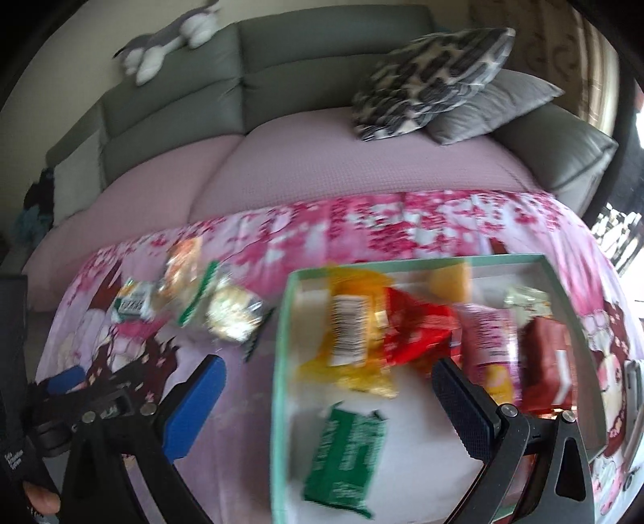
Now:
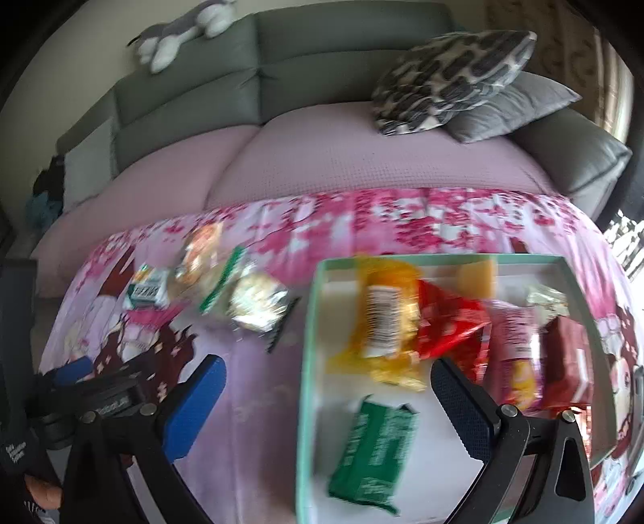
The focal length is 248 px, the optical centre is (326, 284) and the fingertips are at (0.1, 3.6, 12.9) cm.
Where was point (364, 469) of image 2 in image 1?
[335, 474]
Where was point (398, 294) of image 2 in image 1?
[363, 303]
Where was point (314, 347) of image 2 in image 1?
[286, 357]
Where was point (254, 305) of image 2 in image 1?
[229, 316]
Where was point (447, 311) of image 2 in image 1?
[413, 318]
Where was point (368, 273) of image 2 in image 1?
[335, 283]
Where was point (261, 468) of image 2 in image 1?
[241, 473]
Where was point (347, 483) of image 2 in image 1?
[319, 487]
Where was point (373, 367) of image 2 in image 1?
[341, 374]
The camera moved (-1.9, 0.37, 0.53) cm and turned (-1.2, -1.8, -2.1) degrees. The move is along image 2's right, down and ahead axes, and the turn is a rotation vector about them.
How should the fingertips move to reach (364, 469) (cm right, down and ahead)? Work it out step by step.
In image 1: (335, 474)
Lens distortion: too large to triangulate
Depth: about 12.4 cm
Right of the camera: about 2.4 cm
Down from the camera: about 11.7 cm
Offset = (right, down, depth) - fingertips = (2.4, 11.7, 12.4) - (0.1, 3.6, 12.9) = (2.3, 8.1, -0.5) cm
If I closed now, would that point be between the fingertips? no
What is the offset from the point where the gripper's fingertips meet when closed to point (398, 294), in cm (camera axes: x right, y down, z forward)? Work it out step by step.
In image 1: (363, 303)
Lens distortion: small
Without the rotation = (363, 303) rotated by (1.2, 1.8, 2.1) degrees = (370, 299)
Shift in x = 370 - 398 = -28 px
Pixels from centre = 370 - 326 = 44 px
Depth = (focal length * move right - pixels from centre * move ahead) / shift = (248 * (-1.9) - 44 * 0.53) / (-28) = (-471.2 - 23.32) / (-28) = -494.52 / (-28) = 17.7 cm
Right of the camera = (x - centre x) * depth / focal length = (398 - 326) * 17.7 / 248 = 5.1 cm
Down from the camera = (y - centre y) * depth / focal length = (294 - 284) * 17.7 / 248 = 0.7 cm
Offset = (right, down, depth) - fingertips = (5.1, 0.7, 17.7) - (0.1, 3.6, 12.9) = (5.0, -2.9, 4.8) cm
If I closed now, would that point be between the fingertips? no
